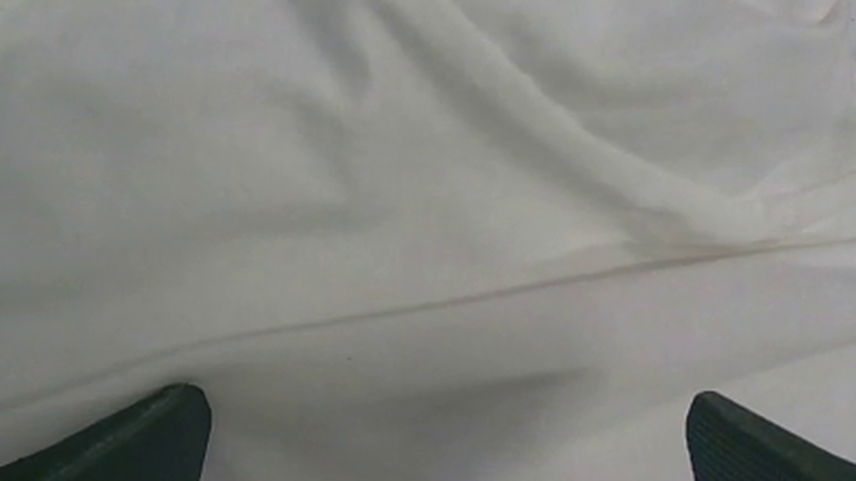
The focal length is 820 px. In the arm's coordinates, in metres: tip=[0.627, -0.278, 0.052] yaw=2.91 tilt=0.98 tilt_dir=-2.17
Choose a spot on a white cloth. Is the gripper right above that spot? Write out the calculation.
White cloth: pixel (384, 120)
Spot straight below the gripper: (383, 393)
Gap right in the picture ~ -0.001 m
Gap up in the picture ~ 0.056 m
Picture right, in the arm's axes = (cos(yaw), sin(yaw)) = (cos(2.91), sin(2.91)) = (-0.973, 0.230)
Picture up, in the arm's axes = (-sin(yaw), cos(yaw)) = (-0.230, -0.973)
Move = gap right * picture right + gap up * picture up = -0.001 * (-0.973, 0.230) + 0.056 * (-0.230, -0.973) = (-0.012, -0.055) m
Goal = tip + move = (0.627, -0.278) + (-0.012, -0.055) = (0.615, -0.333) m
Distance to move = sqrt((-0.012)**2 + (-0.055)**2) = 0.056 m
Lined up (within 0.02 m)? 0.056 >= 0.02, so no
